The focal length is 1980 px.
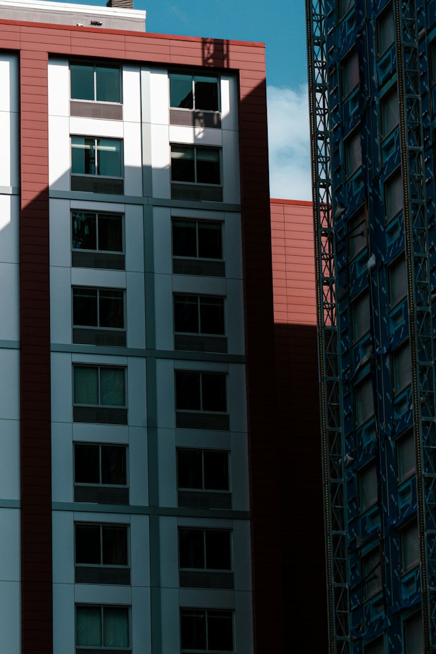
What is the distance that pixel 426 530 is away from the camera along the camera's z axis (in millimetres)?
77840

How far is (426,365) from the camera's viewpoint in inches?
3146

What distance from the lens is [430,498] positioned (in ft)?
257

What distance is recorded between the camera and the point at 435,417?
79088mm

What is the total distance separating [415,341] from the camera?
80.0 meters
